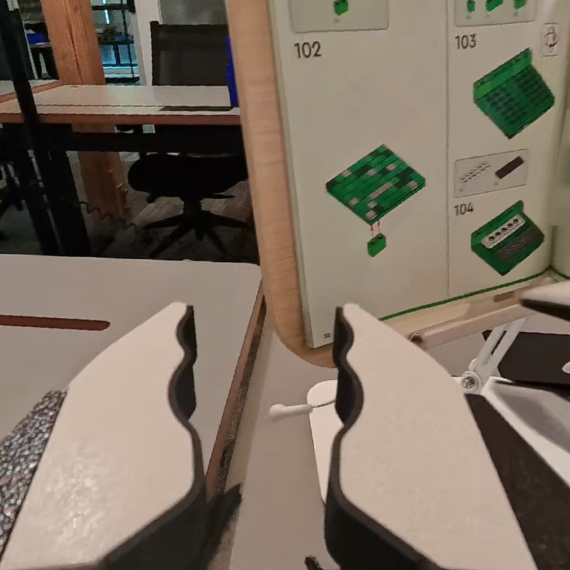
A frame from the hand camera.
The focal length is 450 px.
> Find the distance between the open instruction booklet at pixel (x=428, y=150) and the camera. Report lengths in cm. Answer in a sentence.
Along the camera's viewing axis, the open instruction booklet at pixel (x=428, y=150) is 26.7cm out.
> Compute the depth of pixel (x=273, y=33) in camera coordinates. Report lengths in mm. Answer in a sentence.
In camera coordinates, pixel (x=273, y=33) has a depth of 222mm.
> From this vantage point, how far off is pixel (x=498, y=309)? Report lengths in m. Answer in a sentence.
The distance from the camera to pixel (x=498, y=309) is 0.295m.
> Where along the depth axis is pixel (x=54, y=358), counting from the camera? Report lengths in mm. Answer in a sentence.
Relative to the camera, pixel (x=54, y=358) sits at a depth of 437mm.
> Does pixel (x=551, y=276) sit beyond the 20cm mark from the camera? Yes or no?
Yes.
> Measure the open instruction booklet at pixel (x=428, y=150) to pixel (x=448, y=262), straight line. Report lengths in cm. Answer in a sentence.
Going straight from the open instruction booklet at pixel (x=428, y=150) to pixel (x=448, y=262) covers 6.6cm.
